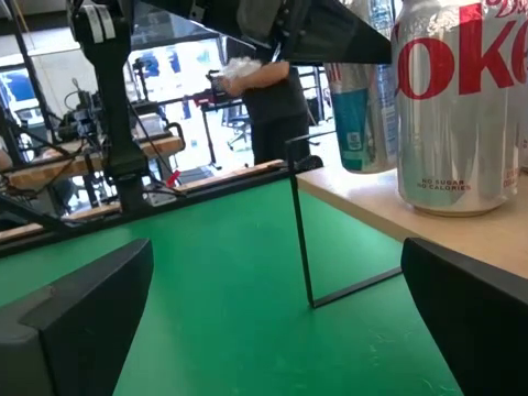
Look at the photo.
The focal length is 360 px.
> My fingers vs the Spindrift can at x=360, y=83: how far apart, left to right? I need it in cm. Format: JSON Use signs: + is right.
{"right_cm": 6.4}
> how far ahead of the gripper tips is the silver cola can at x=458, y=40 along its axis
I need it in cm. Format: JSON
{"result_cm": 8.6}
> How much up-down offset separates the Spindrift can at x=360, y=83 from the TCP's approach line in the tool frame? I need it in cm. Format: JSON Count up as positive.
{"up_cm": 4.3}
